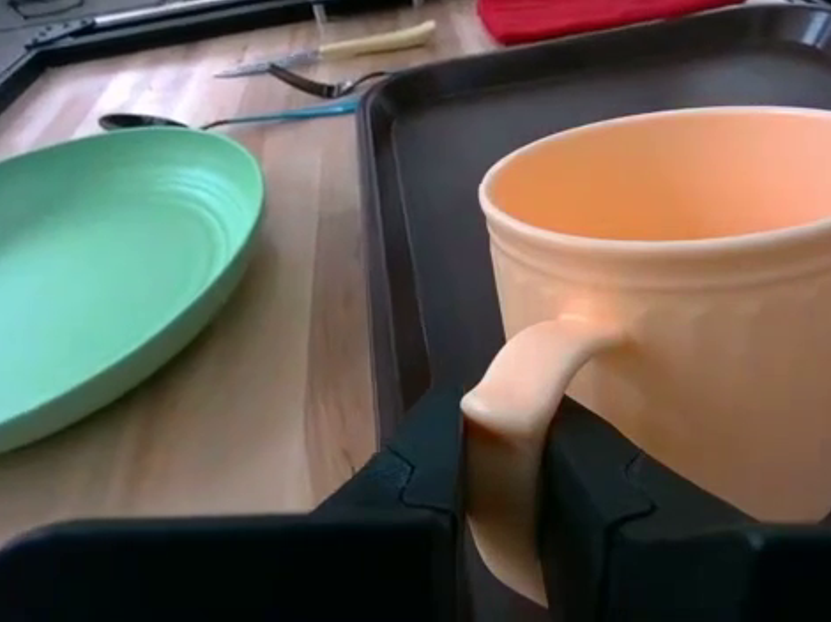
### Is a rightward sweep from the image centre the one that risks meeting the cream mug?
yes

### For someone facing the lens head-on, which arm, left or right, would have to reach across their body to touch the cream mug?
right

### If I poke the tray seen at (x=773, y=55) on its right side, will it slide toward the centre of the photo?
yes

